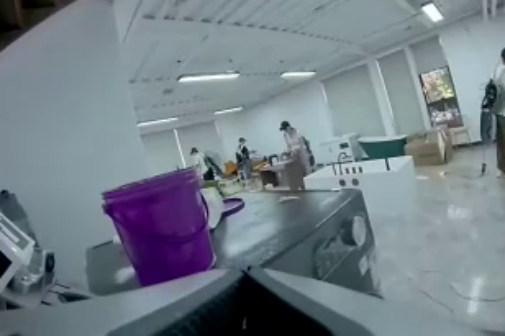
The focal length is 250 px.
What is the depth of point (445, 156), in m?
3.87
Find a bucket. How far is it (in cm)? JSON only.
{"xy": [158, 215], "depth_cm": 32.9}
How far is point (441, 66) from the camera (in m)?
3.95
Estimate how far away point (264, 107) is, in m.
4.95
